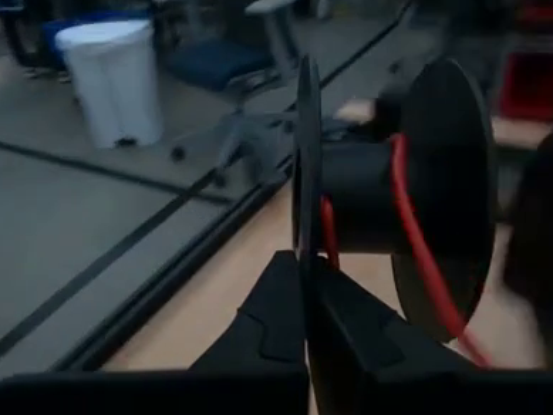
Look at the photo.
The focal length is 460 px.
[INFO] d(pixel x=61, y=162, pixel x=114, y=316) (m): 2.26
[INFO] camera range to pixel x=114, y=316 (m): 0.37
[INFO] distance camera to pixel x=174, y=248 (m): 1.70
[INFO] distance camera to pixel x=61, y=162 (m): 2.37
